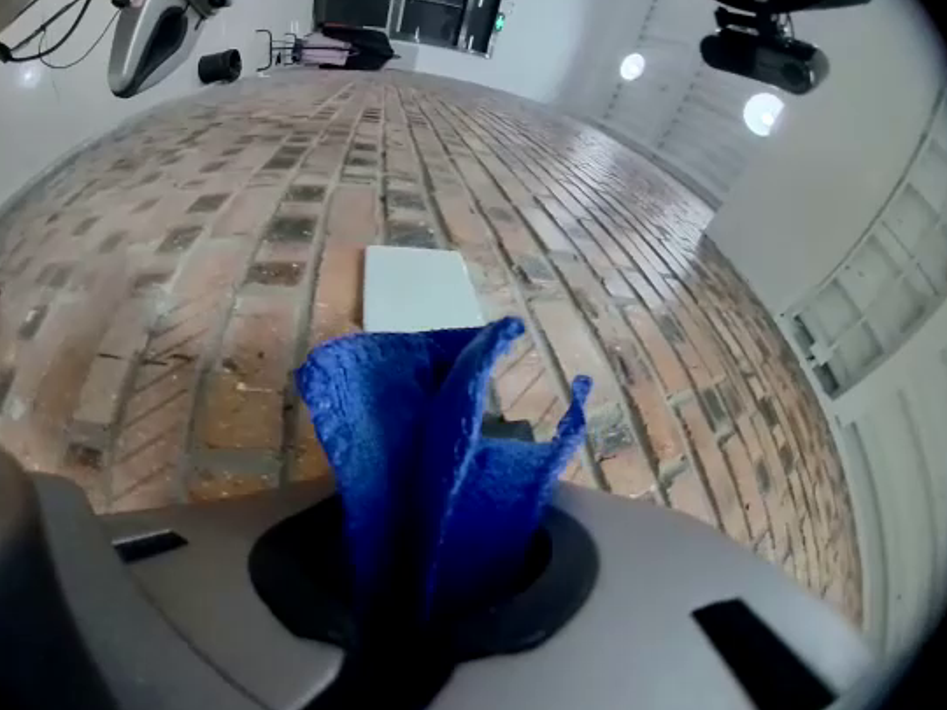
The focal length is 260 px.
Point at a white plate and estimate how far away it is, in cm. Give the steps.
Pixel: (418, 290)
Opposite edges: (362, 289), (474, 289)
Size in pixels = 474 − 362 = 112 px
Physical size ≈ 9.0 cm
Distance from the camera = focal length × physical size / size in pixels = 260 × 9.0 / 112 = 20.9 cm
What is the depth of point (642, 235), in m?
0.435
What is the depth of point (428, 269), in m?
0.220
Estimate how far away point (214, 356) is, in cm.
14.5
